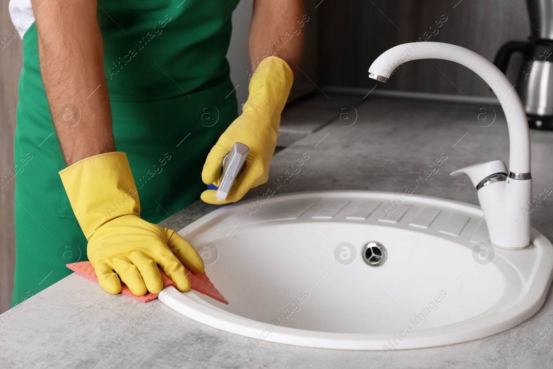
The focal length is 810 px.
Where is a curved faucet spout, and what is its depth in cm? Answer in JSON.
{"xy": [488, 175], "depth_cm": 106.5}
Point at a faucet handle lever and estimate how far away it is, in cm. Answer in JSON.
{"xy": [482, 171], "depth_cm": 107.3}
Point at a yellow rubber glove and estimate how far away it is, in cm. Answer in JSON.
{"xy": [124, 228], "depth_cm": 99.0}
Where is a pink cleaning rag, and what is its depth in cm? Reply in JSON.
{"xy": [195, 282], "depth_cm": 97.7}
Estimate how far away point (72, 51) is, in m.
1.007
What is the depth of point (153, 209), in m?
1.287
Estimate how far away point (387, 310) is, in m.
1.102
